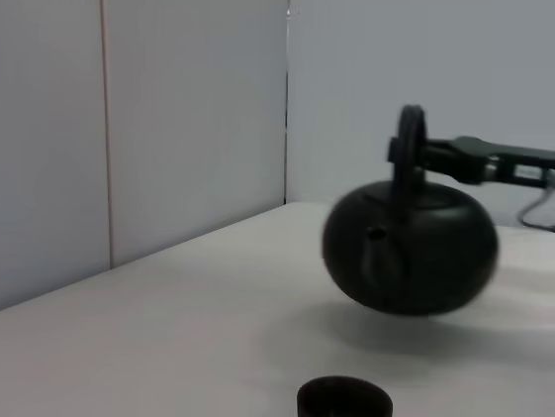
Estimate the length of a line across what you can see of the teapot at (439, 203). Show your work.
Actual span ~ 15.4 cm
Opposite edges: (368, 306), (483, 140)
Apparent span = sqrt((483 - 368)**2 + (306 - 140)**2) = 202 px
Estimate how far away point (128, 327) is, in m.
0.496
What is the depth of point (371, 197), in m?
0.426
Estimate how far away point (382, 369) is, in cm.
42.3
